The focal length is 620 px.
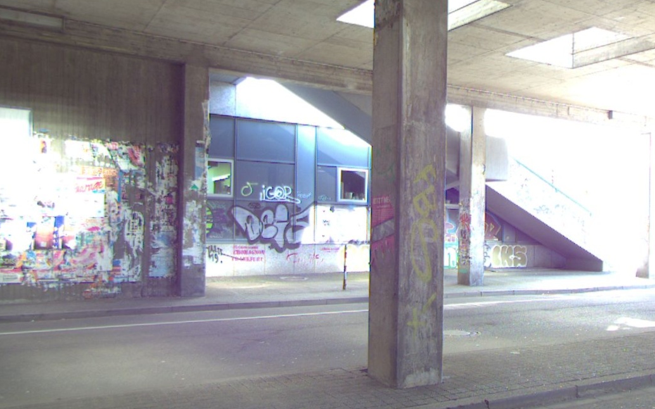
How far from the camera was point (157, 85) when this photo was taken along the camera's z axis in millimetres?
12671

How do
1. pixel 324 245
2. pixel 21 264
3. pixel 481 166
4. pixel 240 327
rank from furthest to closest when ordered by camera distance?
1. pixel 324 245
2. pixel 481 166
3. pixel 21 264
4. pixel 240 327

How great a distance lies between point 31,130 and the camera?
11745 millimetres

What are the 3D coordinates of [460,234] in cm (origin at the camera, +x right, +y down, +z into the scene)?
(343, 74, 1566)

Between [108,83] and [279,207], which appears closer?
[108,83]

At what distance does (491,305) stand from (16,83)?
924 centimetres

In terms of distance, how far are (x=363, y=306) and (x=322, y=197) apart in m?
12.4

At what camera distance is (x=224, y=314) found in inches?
406

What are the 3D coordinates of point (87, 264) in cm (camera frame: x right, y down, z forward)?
(-439, 109, 1210)

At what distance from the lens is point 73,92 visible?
39.5ft

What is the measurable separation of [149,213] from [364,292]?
26.4 feet

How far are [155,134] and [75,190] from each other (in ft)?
5.81

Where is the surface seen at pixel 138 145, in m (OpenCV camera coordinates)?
(-3.57, -1.07, 12.48)

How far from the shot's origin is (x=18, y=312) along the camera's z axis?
10.4m

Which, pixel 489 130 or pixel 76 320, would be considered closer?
pixel 76 320

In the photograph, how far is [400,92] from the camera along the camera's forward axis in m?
5.20

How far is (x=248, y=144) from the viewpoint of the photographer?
17.1 m

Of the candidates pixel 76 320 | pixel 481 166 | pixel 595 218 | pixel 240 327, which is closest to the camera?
pixel 240 327

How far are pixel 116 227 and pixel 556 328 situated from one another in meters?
8.23

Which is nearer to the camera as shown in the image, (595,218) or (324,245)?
(324,245)

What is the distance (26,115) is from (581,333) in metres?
9.96

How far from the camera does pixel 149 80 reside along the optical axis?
12580mm

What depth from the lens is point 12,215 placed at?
11613 mm
